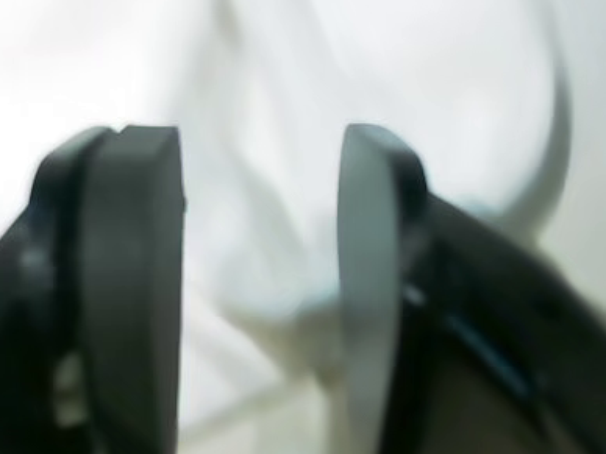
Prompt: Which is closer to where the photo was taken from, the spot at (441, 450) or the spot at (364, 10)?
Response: The spot at (441, 450)

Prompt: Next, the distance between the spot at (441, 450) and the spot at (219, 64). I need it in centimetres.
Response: Around 12.4 centimetres

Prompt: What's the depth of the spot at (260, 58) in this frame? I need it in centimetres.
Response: Around 19.1 centimetres

